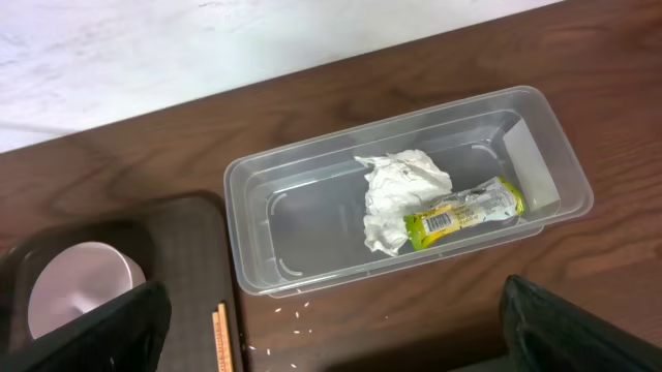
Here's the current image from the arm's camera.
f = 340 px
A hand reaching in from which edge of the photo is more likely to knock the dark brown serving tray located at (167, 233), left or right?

left

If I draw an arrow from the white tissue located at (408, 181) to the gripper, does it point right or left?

left

